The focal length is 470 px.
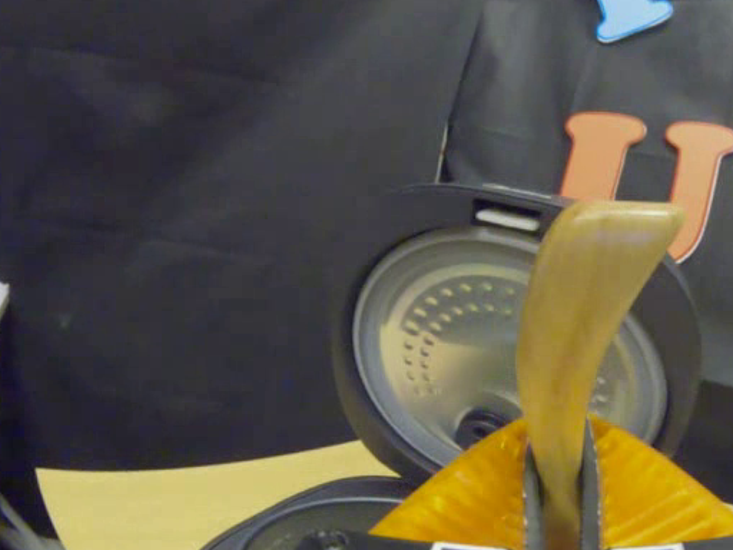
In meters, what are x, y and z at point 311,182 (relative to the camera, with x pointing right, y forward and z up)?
(-0.111, 0.850, 0.188)

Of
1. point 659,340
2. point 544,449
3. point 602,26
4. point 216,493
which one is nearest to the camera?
point 544,449

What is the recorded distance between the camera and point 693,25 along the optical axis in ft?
1.885

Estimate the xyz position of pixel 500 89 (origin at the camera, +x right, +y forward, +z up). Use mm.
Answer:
(257, 868, 443)

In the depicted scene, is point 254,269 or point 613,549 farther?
point 254,269

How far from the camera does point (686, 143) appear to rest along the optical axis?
0.601m

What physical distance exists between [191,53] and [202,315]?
0.508 metres

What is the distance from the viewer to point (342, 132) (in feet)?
2.787

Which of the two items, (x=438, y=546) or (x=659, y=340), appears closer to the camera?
(x=438, y=546)

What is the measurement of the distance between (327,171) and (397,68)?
28.2cm

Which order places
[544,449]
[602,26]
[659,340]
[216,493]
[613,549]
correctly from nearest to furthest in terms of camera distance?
[613,549], [544,449], [659,340], [216,493], [602,26]

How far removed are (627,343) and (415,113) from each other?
2.774ft

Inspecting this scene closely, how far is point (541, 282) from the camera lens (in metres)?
0.090

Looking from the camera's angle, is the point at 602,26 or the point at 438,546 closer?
the point at 438,546

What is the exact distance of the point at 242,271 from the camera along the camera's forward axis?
0.832m

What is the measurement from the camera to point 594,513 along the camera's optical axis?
3.06 inches

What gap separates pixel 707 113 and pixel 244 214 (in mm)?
842

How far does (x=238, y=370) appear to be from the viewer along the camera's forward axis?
0.863 metres

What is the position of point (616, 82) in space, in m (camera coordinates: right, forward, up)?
(0.439, 0.695, 0.415)

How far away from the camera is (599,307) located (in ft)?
0.285

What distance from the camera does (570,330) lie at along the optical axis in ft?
0.297

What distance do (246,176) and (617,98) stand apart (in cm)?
69.7

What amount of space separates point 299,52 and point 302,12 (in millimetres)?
93
